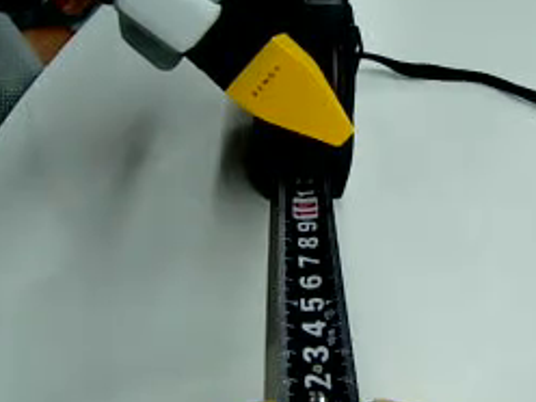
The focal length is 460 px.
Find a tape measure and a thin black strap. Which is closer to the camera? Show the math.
Tape measure: pixel (312, 379), depth ~ 12.2 cm
Thin black strap: pixel (418, 70), depth ~ 29.2 cm
Depths: 12.2 < 29.2
Closer to the camera: tape measure
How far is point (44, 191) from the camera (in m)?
0.207
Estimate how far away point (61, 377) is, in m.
0.135
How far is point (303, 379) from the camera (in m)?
0.122
